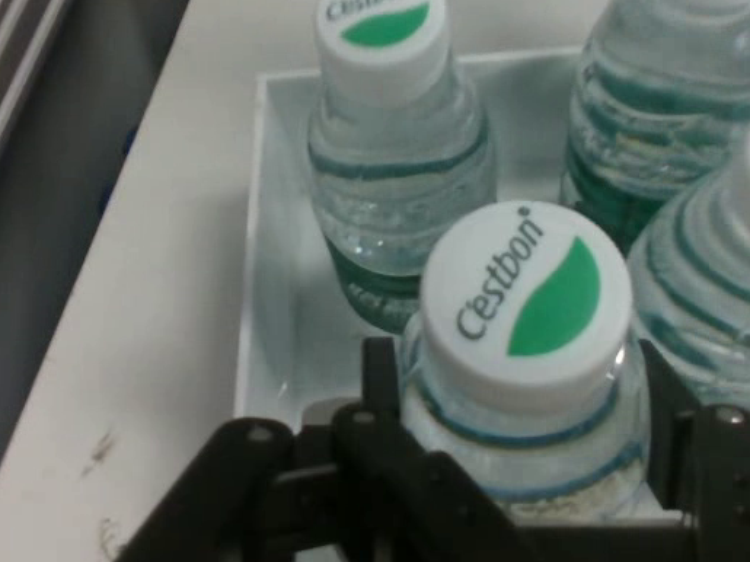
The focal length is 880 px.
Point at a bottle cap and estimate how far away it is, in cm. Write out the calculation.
Location: (380, 19)
Edges: (316, 38), (448, 29)
Apparent span = √((448 − 316)² + (38 − 29)²) = 132 px
Real span ≈ 3.1 cm
Depth = focal length × real span ÷ apparent span = 880 × 3.1 ÷ 132 = 20.7 cm
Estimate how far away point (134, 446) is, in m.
0.373
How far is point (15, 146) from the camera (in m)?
0.687
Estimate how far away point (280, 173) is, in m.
0.367
